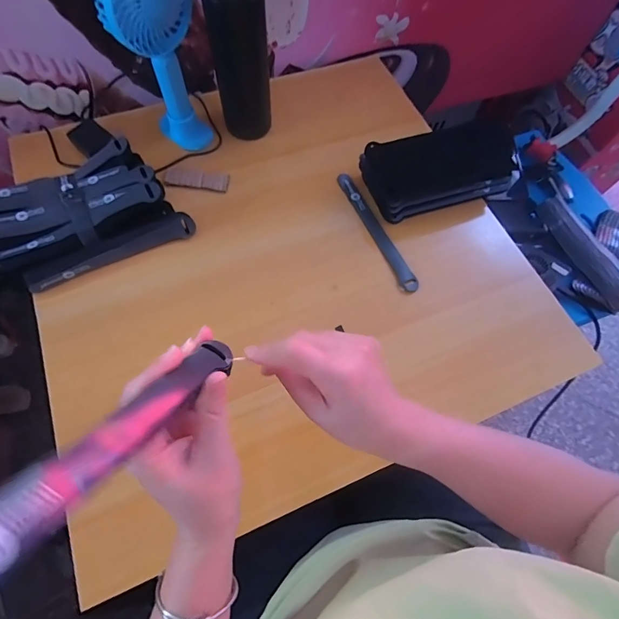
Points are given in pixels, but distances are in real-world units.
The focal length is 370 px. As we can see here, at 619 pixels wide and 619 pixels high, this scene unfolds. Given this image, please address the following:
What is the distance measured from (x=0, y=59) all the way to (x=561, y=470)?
2.696 feet

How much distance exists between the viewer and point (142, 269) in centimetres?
45.9

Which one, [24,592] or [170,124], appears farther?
[24,592]

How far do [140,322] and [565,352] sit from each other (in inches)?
20.18

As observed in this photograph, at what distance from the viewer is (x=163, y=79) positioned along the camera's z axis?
497 millimetres

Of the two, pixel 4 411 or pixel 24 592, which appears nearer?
pixel 24 592

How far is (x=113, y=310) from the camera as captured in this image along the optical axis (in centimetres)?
42.8

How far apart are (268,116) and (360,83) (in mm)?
206

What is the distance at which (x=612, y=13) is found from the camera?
0.99 meters

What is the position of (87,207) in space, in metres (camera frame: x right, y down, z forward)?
(-0.271, -0.124, 0.455)

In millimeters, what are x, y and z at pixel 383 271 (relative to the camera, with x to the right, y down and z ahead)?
(95, -48, 478)

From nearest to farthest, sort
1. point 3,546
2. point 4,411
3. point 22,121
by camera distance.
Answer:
1. point 3,546
2. point 22,121
3. point 4,411

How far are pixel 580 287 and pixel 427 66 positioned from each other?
551mm

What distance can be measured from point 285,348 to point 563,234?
59.7 cm

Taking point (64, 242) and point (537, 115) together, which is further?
point (537, 115)

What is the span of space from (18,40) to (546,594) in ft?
2.60

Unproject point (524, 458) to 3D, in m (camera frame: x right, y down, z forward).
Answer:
(0.182, 0.127, 0.316)

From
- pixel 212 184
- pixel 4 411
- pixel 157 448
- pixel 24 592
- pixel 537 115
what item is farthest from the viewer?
pixel 537 115

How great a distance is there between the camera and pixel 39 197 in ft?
1.53

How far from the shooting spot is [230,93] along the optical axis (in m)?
0.52

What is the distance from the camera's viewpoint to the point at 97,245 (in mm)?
453

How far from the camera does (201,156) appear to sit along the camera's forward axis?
1.806ft

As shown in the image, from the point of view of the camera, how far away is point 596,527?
30.2 centimetres
